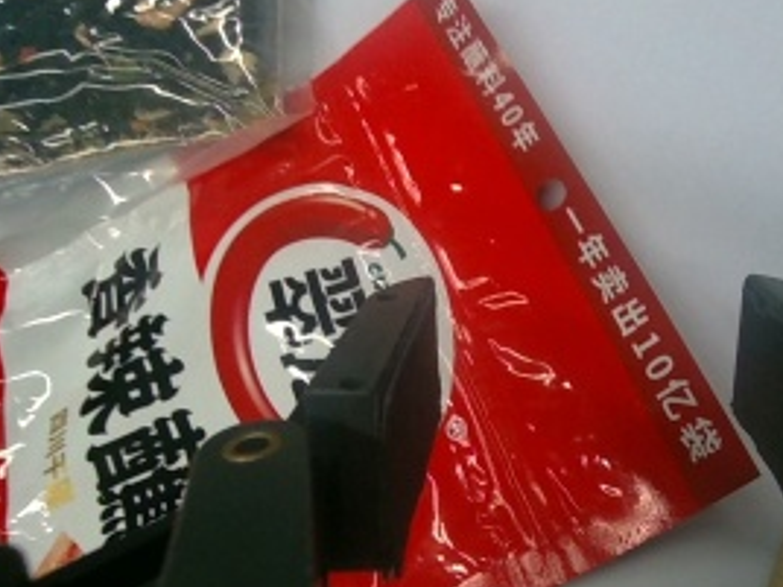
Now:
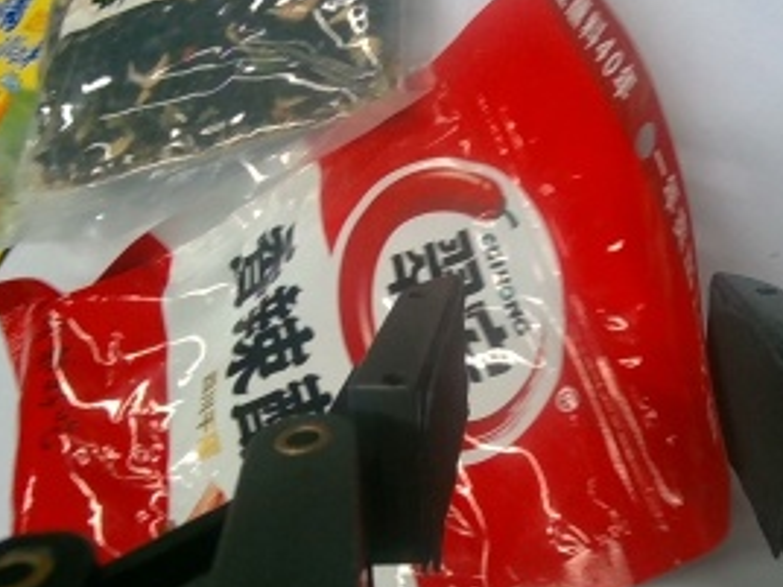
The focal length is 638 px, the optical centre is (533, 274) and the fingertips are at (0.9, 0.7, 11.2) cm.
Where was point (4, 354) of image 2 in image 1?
out of view
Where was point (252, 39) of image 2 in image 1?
[107, 45]
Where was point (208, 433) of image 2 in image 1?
[58, 479]
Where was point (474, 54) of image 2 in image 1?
[358, 80]
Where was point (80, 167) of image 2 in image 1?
out of view
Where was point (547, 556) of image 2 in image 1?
[436, 583]
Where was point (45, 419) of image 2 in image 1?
out of view
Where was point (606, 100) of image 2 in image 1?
[504, 148]
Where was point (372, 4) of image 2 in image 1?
[246, 18]
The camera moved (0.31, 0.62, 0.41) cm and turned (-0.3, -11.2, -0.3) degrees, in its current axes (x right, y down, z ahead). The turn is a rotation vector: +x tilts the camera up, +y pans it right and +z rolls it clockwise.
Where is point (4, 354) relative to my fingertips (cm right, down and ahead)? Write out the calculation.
Match in image 1: out of view, so can't triangulate
Estimated depth: about 23.1 cm
Right of the camera: about -19.4 cm
Down from the camera: about 3.0 cm
Offset = (right, down, depth) - fingertips = (-19.4, 3.0, 23.1) - (0.9, 0.7, 11.2) = (-20.3, 2.3, 11.9) cm
Would the fingertips close on that exact spot? no
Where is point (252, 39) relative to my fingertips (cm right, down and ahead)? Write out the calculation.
Match in image 1: (107, 45)
Lens distortion: small
With the camera's turn undone = (107, 45) rotated by (0.3, 11.2, 0.3) degrees = (269, 63)
Shift in y = 63 - 39 = 24 px
Pixels from centre = 63 - 274 = -211 px
Depth = (focal length * move down - pixels from centre * move ahead) / shift = (638 * 0.62 - (-211) * 0.41) / 24 = (395.56 - (-86.51)) / 24 = 482.07 / 24 = 20.1 cm
Right of the camera = (x - centre x) * depth / focal length = (252 - 533) * 20.1 / 638 = -8.9 cm
Down from the camera = (y - centre y) * depth / focal length = (39 - 274) * 20.1 / 638 = -7.4 cm
Offset = (right, down, depth) - fingertips = (-8.9, -7.4, 20.1) - (0.9, 0.7, 11.2) = (-9.8, -8.1, 8.9) cm
Would the fingertips close on that exact spot? no
